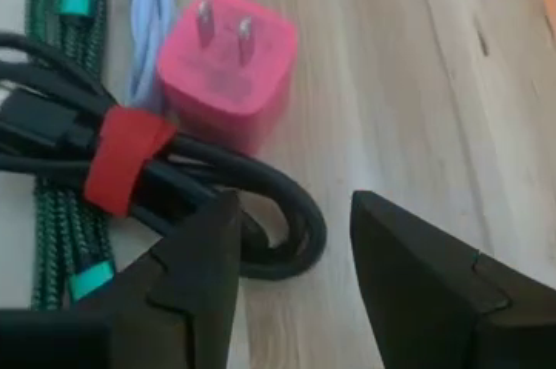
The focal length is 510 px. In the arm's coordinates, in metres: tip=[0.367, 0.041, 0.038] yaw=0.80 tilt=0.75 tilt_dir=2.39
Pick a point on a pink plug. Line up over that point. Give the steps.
Pink plug: at (224, 74)
Going straight down, the gripper lands at: (290, 239)
Gap right in the picture ≈ -0.019 m
Gap up in the picture ≈ 0.041 m
Picture right, in the arm's axes = (cos(yaw), sin(yaw)) = (cos(0.80), sin(0.80)) = (0.697, 0.717)
Picture up, in the arm's axes = (-sin(yaw), cos(yaw)) = (-0.717, 0.697)
Move = gap right × picture right + gap up × picture up = -0.019 × (0.697, 0.717) + 0.041 × (-0.717, 0.697) = (-0.043, 0.015) m
Target = tip + move = (0.367, 0.041) + (-0.043, 0.015) = (0.324, 0.056) m
Length of the move = √((-0.043)² + 0.015²) = 0.046 m
Lined up to begin with (within 0.02 m)? 0.046 ≥ 0.02, so no
